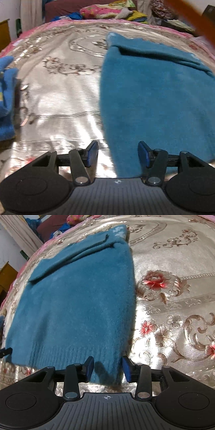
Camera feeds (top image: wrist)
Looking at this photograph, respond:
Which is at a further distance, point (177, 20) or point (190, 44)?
point (177, 20)

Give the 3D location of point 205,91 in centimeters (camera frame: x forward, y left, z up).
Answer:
(25.0, -25.9, 4.7)

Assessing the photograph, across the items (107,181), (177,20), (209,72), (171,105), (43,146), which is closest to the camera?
(107,181)

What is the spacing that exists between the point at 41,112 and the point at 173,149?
21.8 centimetres

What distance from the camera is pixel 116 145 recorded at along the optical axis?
0.494 feet

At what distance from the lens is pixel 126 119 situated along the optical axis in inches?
6.82

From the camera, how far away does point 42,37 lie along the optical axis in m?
0.54

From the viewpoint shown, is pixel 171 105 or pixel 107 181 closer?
pixel 107 181

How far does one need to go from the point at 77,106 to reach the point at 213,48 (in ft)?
3.57

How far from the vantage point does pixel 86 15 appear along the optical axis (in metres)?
1.38

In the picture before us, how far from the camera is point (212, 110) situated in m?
0.20

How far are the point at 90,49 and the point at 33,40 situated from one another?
1.406ft

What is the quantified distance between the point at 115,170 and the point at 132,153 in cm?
3.0

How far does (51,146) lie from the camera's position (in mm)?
157

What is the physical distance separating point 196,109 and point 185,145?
9.6 centimetres

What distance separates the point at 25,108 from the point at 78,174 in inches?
7.80

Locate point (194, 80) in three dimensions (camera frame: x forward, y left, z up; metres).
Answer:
(0.279, -0.242, 0.082)

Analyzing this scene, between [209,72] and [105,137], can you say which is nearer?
[105,137]

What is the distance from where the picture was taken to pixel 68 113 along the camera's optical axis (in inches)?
7.69

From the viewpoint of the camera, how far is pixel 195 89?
0.25 meters

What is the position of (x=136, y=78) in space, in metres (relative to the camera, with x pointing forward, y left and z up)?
(0.239, -0.057, 0.060)

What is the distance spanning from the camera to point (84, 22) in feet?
2.56

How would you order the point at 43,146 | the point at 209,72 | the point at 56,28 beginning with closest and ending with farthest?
the point at 43,146 < the point at 209,72 < the point at 56,28
